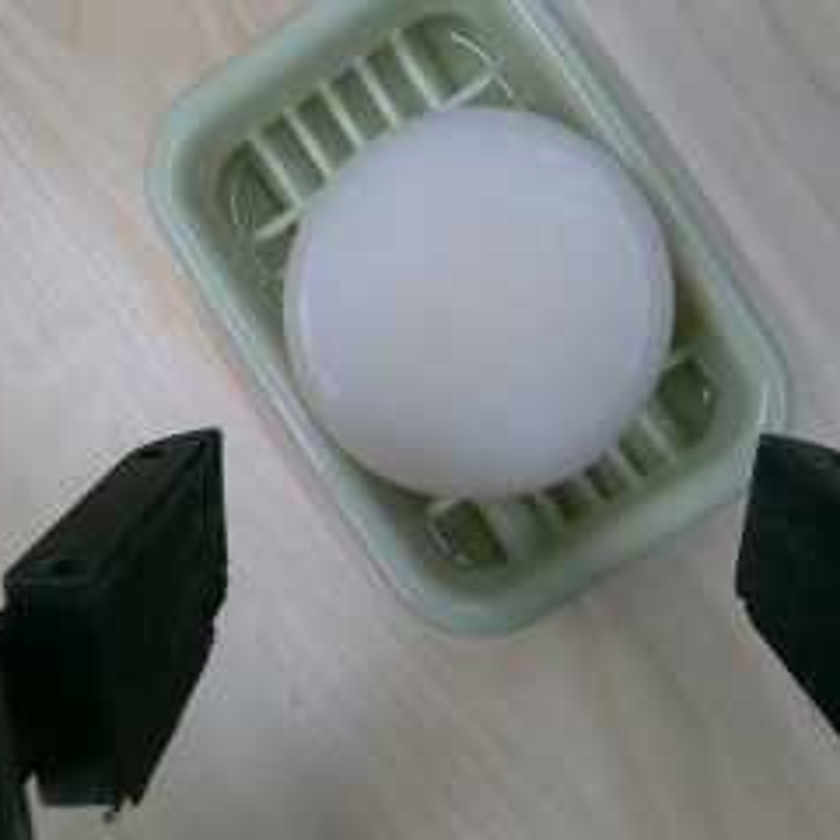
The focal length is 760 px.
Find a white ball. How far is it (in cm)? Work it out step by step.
Position in the image: (477, 271)
Endpoints: (285, 302), (670, 302)
Size in pixels = 670 - 285 = 385 px
Physical size ≈ 6.2 cm
Distance from the camera = focal length × physical size / size in pixels = 760 × 6.2 / 385 = 12.2 cm
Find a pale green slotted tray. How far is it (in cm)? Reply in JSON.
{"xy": [369, 61], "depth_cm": 15.6}
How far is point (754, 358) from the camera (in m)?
0.14
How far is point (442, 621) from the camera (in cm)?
14.2
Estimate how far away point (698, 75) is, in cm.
16.6
